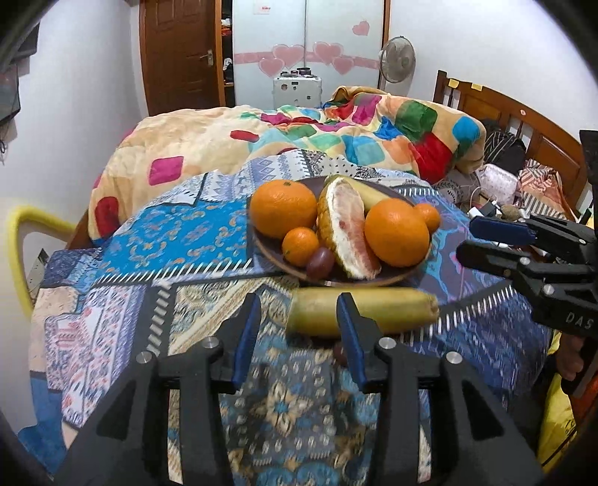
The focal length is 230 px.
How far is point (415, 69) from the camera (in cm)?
134.1
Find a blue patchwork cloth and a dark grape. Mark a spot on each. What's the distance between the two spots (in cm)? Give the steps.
Blue patchwork cloth: pixel (179, 239), depth ≈ 24.8 cm
Dark grape: pixel (321, 262), depth ≈ 17.6 cm
Gap in the image plane ≈ 16.1 cm
Depth gap = 24.8 - 17.6 = 7.2 cm
Straight-line distance = √(gap in the image plane² + depth gap²) = √(16.1² + 7.2²) = 17.6 cm
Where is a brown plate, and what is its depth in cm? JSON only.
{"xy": [273, 254], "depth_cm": 20.7}
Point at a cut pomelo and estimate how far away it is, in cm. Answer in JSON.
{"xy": [345, 227], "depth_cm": 19.1}
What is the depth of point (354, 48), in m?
1.51
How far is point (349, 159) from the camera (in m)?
0.55
